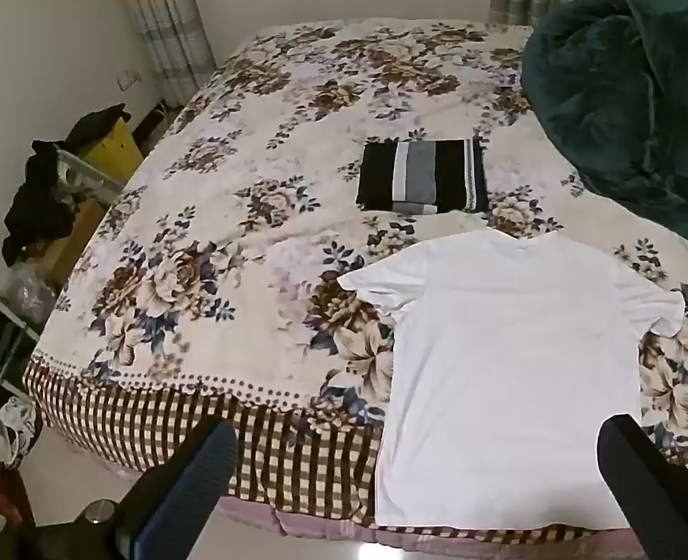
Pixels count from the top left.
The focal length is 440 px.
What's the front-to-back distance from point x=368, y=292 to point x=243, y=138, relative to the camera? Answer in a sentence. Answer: The distance from the camera to point x=243, y=138 exceeds that to point x=368, y=292 by 0.376 m.
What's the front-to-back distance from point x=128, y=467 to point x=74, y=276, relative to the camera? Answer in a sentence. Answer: The distance from the camera to point x=74, y=276 exceeds that to point x=128, y=467 by 0.245 m.
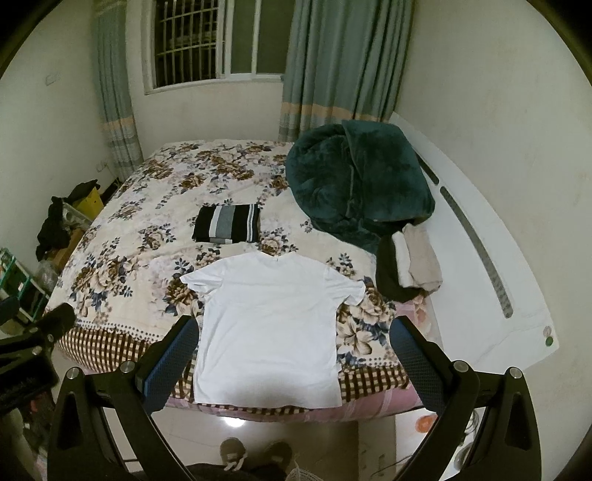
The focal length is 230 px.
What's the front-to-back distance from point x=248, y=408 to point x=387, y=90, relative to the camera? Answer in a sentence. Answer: The distance from the camera to point x=387, y=90 exceeds that to point x=248, y=408 by 0.752 m.
